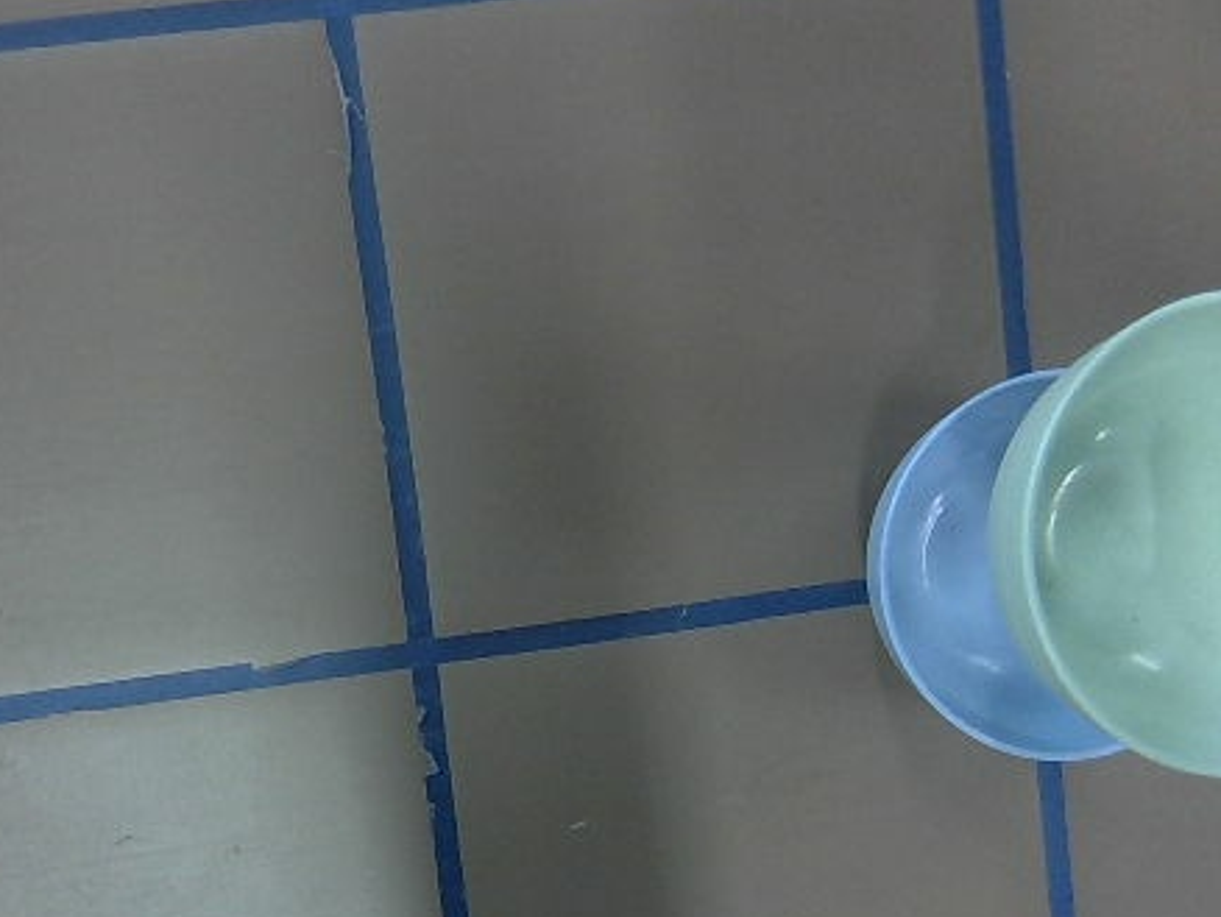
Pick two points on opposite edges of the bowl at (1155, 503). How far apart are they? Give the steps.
True span ≈ 13.9 cm
Opposite edges: (1154, 313), (1154, 756)
Span in the image = 756 - 313 = 443 px
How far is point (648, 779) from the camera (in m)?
0.50
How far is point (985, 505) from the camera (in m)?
0.48
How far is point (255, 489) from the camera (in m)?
0.48
